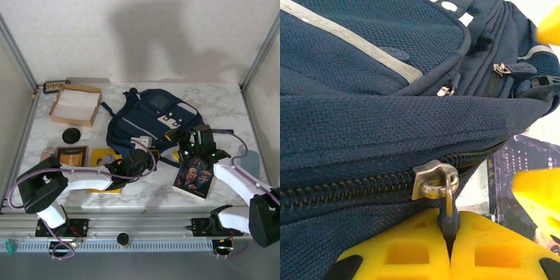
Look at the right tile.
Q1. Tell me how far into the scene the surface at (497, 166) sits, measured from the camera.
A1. Looks like 0.259 m.

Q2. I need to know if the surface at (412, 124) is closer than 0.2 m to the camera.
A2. yes

